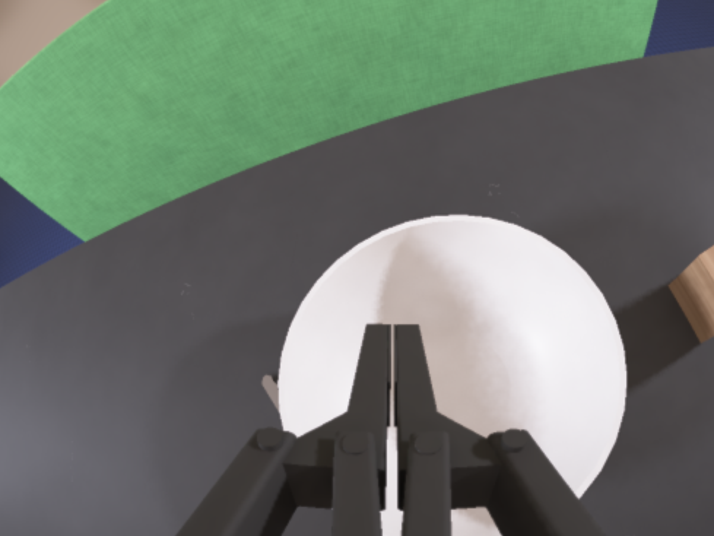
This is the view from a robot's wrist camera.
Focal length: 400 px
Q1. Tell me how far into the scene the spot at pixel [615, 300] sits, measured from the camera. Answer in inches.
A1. Roughly 7.8 inches.

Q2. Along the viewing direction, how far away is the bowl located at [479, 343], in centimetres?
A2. Roughly 20.9 centimetres.

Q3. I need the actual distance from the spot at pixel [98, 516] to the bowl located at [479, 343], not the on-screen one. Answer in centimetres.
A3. Roughly 31.4 centimetres.

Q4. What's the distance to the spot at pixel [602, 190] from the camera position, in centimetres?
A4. Roughly 22.7 centimetres.

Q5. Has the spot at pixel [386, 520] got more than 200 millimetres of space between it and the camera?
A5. No.

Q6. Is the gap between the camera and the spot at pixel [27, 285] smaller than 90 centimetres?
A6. Yes.

